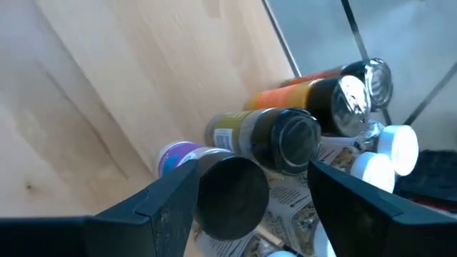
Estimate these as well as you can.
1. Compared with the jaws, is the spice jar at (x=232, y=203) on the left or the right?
left
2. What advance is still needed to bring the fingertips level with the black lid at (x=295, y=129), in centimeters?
4.1 centimeters
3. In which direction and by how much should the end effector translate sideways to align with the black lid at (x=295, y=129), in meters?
0.029 meters to the right
